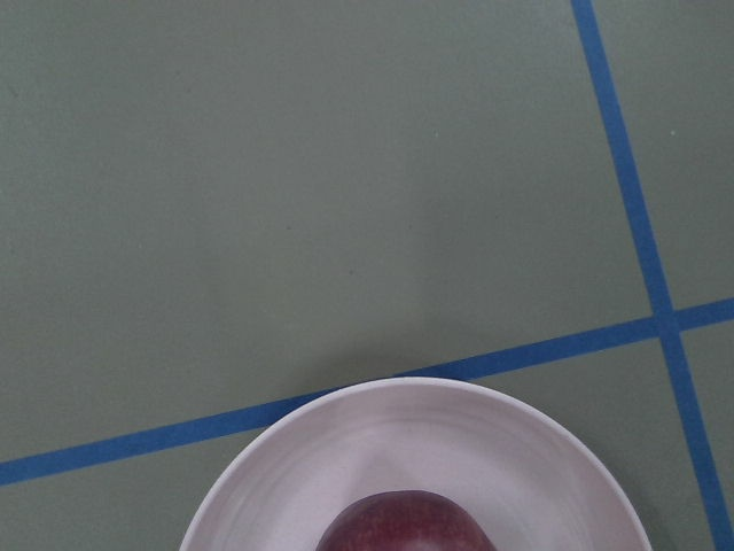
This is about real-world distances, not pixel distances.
(1) What's the as-the-crow-flies distance from the spot at pixel [424, 55] to the spot at pixel [611, 493]? Tell me briefly.
Solution: Straight line: 21.1 centimeters.
(2) Is the camera closer to the spot at pixel [611, 493] than to the spot at pixel [663, 118]? Answer yes or no.
Solution: yes
(3) distance the spot at pixel [37, 74] and the spot at pixel [705, 57]
Tell me briefly.
Solution: That's roughly 32.3 centimeters.
(4) Please compute the straight-line distance between the spot at pixel [645, 333] and the spot at pixel [311, 300]. Tell me briefly.
Solution: The distance is about 15.6 centimeters.
(5) From the camera, how far is the spot at pixel [424, 55]? Tell me briefly.
Solution: Roughly 25.6 centimeters from the viewpoint.
(6) What's the depth of the spot at pixel [705, 57] in this frame? Tell me briefly.
Solution: Roughly 26.0 centimeters from the viewpoint.
